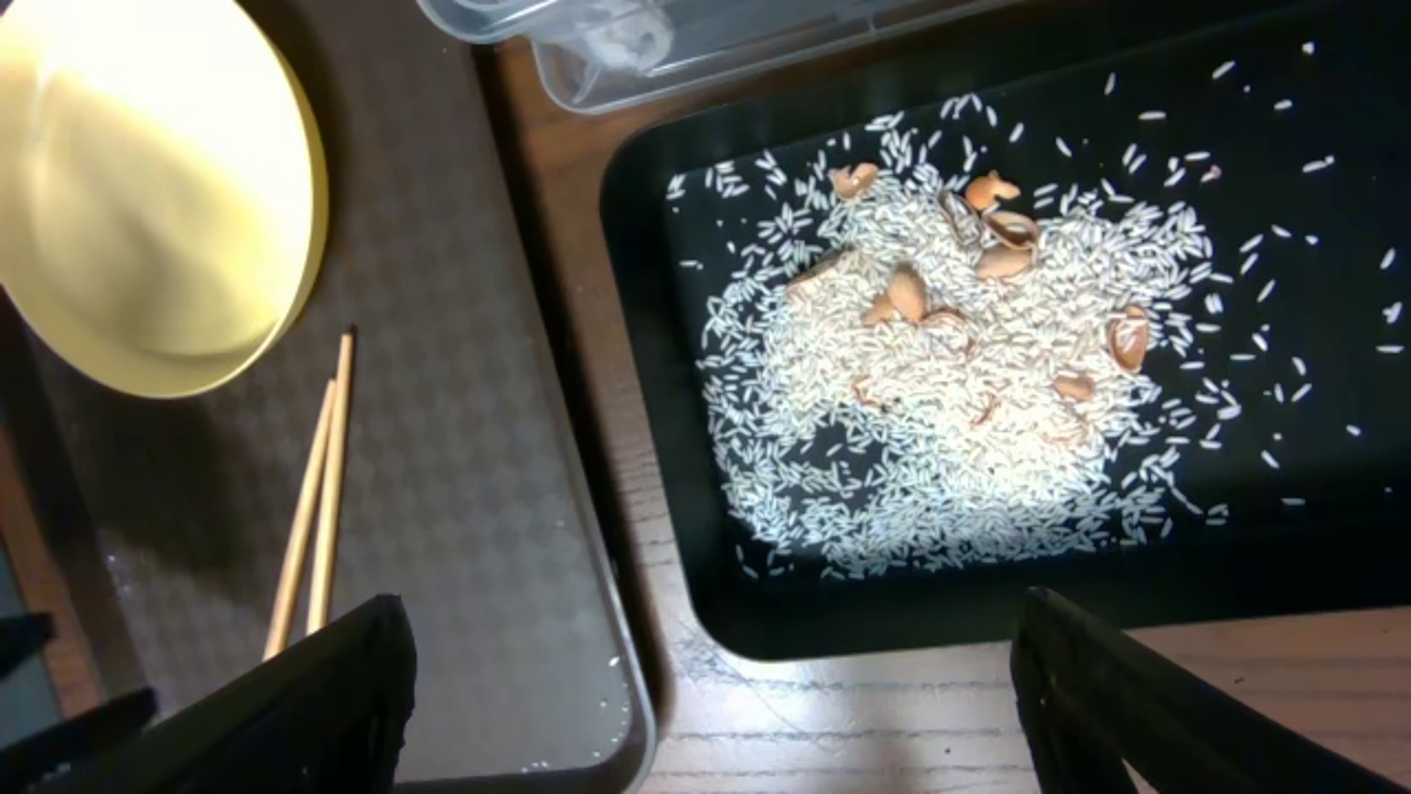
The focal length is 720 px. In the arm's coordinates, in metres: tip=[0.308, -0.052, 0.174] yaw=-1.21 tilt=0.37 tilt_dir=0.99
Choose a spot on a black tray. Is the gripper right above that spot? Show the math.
Black tray: pixel (1306, 561)
Going straight down, the gripper lands at: (809, 424)
Gap right in the image ≈ 0.162 m
Gap up in the image ≈ -0.035 m
Image right, in the arm's axes = (cos(yaw), sin(yaw)) = (cos(-1.21), sin(-1.21)) = (0.353, -0.936)
Image up, in the arm's axes = (-sin(yaw), cos(yaw)) = (0.936, 0.353)
Move = gap right × image right + gap up × image up = 0.162 × (0.353, -0.936) + (-0.035) × (0.936, 0.353) = (0.024, -0.164) m
Target = tip + move = (0.308, -0.052) + (0.024, -0.164) = (0.332, -0.216) m
Distance to move = √(0.024² + (-0.164)²) = 0.166 m
Lined up (within 0.02 m)? 0.166 ≥ 0.02, so no
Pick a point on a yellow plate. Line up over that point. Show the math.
Yellow plate: pixel (164, 177)
Going straight down, the gripper lands at: (809, 424)
Gap right in the image ≈ -0.292 m
Gap up in the image ≈ 0.102 m
Image right, in the arm's axes = (cos(yaw), sin(yaw)) = (cos(-1.21), sin(-1.21)) = (0.353, -0.936)
Image up, in the arm's axes = (-sin(yaw), cos(yaw)) = (0.936, 0.353)
Move = gap right × image right + gap up × image up = -0.292 × (0.353, -0.936) + 0.102 × (0.936, 0.353) = (-0.008, 0.309) m
Target = tip + move = (0.308, -0.052) + (-0.008, 0.309) = (0.300, 0.257) m
Distance to move = √((-0.008)² + 0.309²) = 0.309 m
Lined up before the move (within 0.02 m)? 0.309 ≥ 0.02, so no
